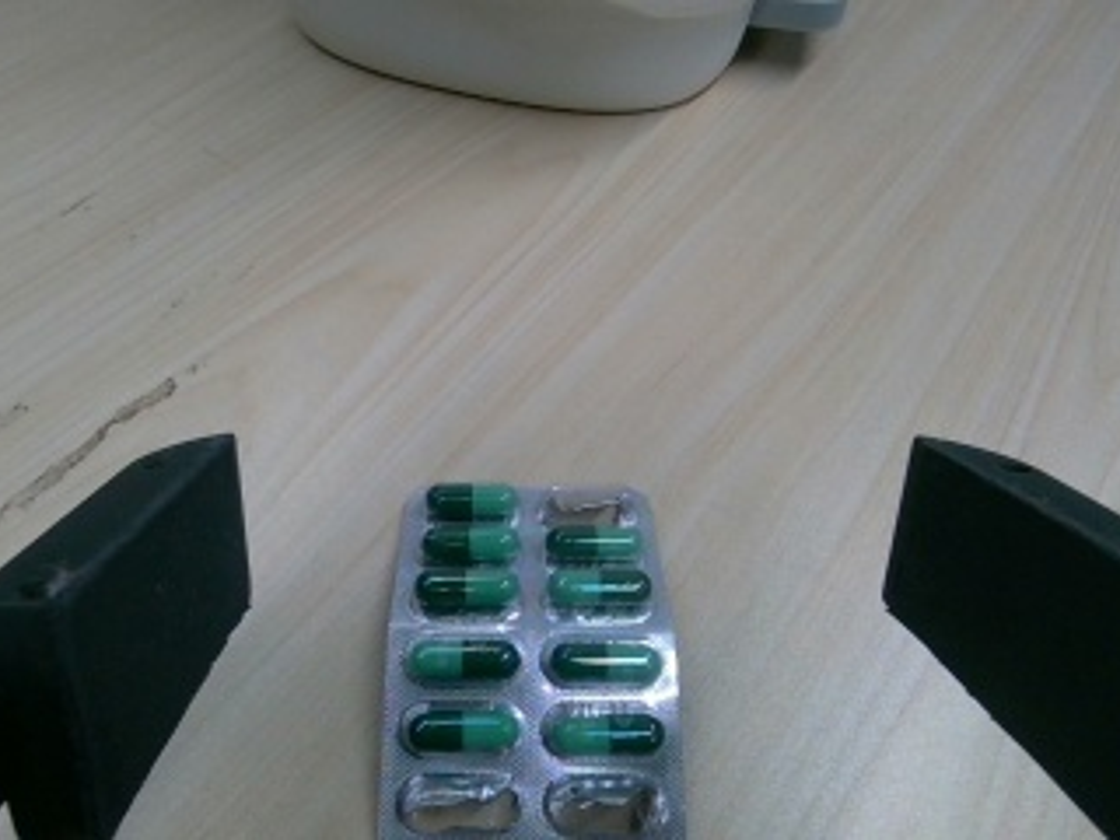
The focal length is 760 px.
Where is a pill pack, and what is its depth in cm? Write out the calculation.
Position in the image: (533, 673)
Edge pixels: (388, 661), (678, 658)
Apparent size = √((678 − 388)² + (661 − 658)²) = 290 px
Actual size ≈ 5.9 cm
Distance = focal length × actual size ÷ apparent size = 760 × 5.9 ÷ 290 = 15.5 cm
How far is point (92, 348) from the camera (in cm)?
20.9
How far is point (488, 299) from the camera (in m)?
0.223
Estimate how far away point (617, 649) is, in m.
0.153
